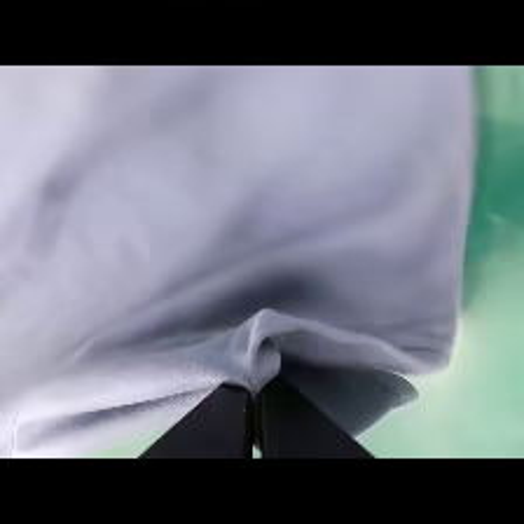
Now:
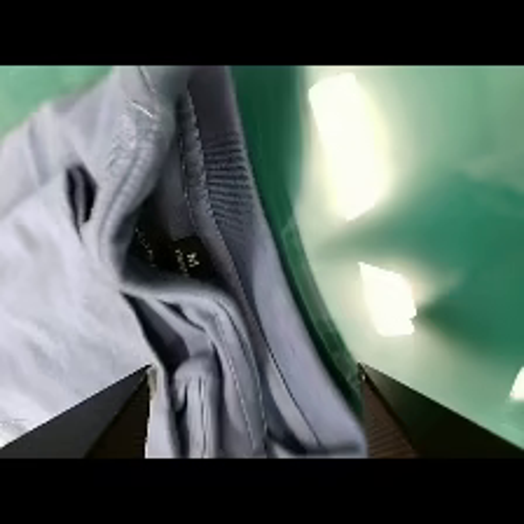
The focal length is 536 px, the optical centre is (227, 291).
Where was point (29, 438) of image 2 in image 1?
on the gripper
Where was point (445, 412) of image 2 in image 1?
on the gripper
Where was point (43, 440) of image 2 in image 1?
on the gripper
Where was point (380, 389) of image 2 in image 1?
on the gripper
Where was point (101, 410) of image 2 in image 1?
on the gripper
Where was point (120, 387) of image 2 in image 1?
on the gripper
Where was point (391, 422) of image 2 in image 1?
on the gripper
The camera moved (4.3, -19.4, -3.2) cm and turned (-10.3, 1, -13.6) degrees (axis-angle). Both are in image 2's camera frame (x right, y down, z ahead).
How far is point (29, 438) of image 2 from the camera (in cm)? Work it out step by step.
Match in image 1: it moves with the camera, so can't triangulate
Estimated depth ≈ 13.8 cm
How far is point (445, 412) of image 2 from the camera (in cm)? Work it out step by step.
Match in image 1: it moves with the camera, so can't triangulate
Estimated depth ≈ 14.9 cm
